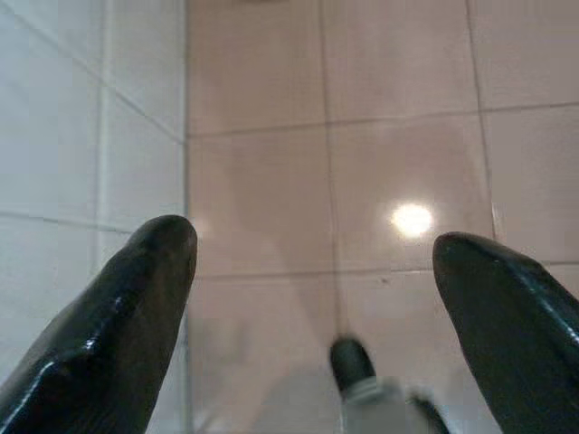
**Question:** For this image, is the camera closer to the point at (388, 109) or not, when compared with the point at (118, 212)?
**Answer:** no

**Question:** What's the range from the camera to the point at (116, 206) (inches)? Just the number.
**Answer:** 19.1

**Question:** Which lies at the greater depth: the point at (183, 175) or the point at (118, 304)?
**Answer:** point at (183, 175)

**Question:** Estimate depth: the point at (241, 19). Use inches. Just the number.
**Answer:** 31.8

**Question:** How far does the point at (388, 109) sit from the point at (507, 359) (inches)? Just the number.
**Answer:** 27.4

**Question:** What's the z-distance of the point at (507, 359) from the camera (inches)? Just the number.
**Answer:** 2.8

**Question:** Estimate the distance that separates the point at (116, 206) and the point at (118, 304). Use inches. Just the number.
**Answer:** 18.5

